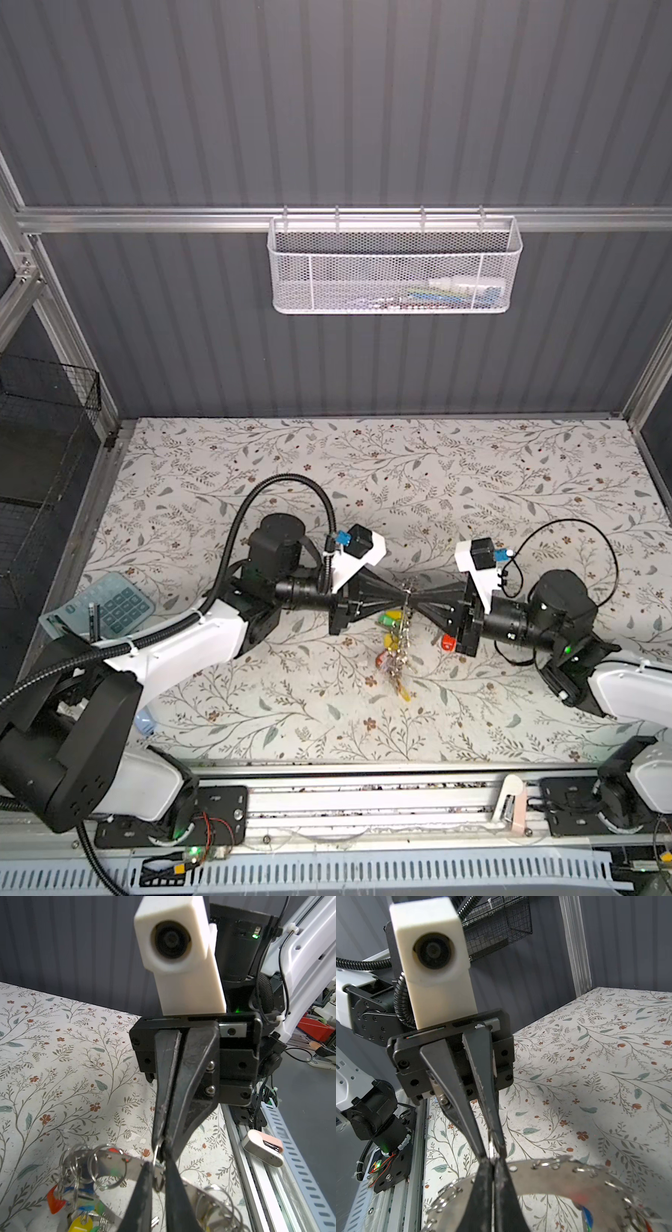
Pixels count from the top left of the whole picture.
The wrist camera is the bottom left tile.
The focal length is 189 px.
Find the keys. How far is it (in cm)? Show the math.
Position in the image: (55, 1201)
Endpoints: (50, 1190), (59, 1210)
Span in pixels = sqrt((59 - 50)^2 + (1210 - 1190)^2) = 22 px
Real span: about 2.5 cm
Depth = focal length * real span / span in pixels = 189 * 2.5 / 22 = 21.5 cm
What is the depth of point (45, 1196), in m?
0.226
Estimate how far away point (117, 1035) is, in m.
0.514
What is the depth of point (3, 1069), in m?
0.347
